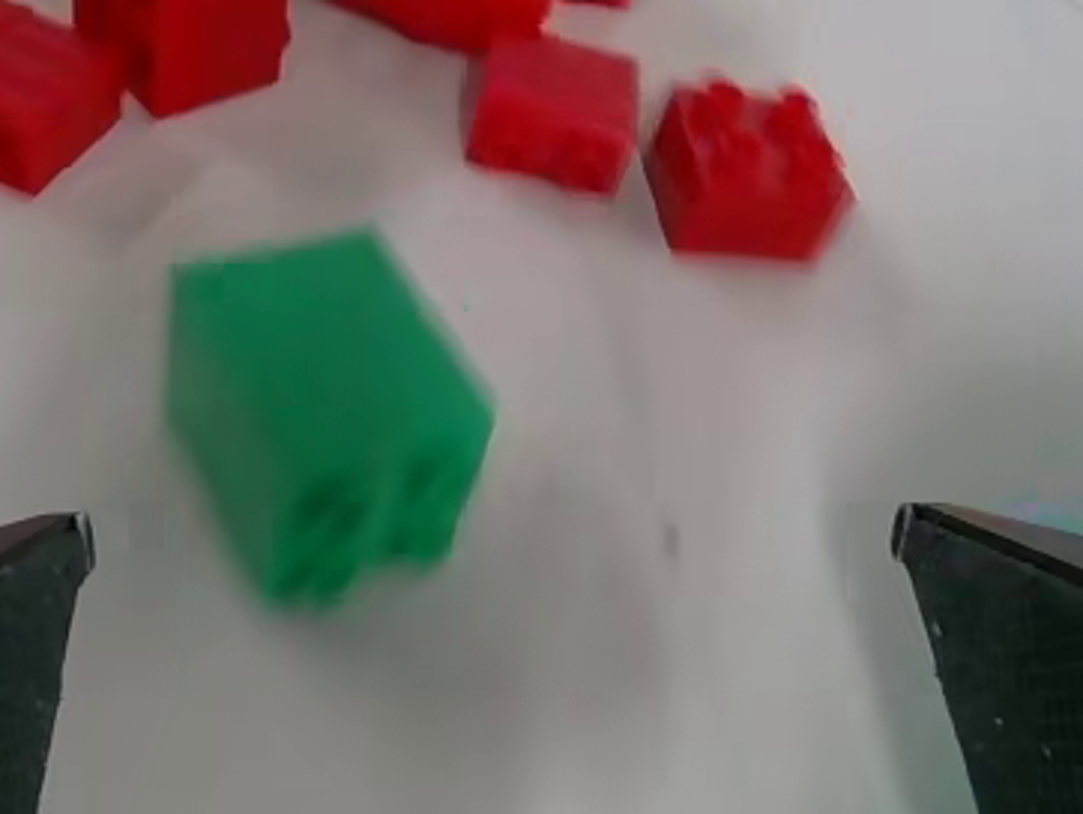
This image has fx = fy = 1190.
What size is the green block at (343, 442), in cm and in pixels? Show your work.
Physical span ≈ 4.7 cm
Edges: (251, 252), (403, 564)
Span in pixels = √((403 − 251)² + (564 − 252)²) = 347 px
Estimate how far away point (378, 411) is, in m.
0.146
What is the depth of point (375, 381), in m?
0.149
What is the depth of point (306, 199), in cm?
21.5
